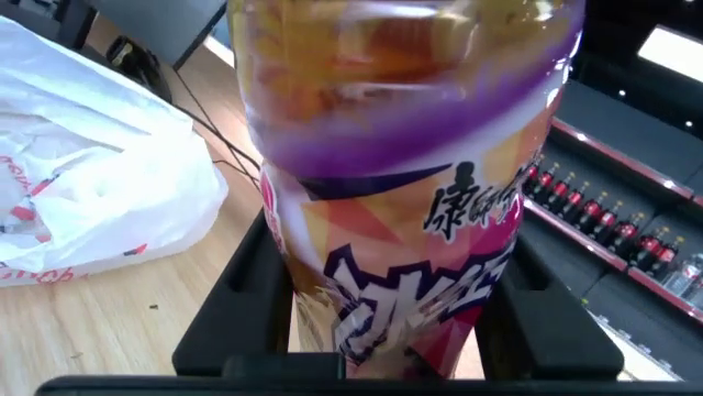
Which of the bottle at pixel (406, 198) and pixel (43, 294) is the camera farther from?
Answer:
Pixel (43, 294).
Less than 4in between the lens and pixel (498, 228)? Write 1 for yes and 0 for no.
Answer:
1
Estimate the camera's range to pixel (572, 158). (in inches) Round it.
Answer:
About 73in.
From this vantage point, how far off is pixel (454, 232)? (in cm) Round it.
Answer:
About 7cm.
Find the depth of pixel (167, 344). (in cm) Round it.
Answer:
About 26cm.
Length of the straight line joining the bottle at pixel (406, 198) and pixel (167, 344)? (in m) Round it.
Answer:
About 0.27m.
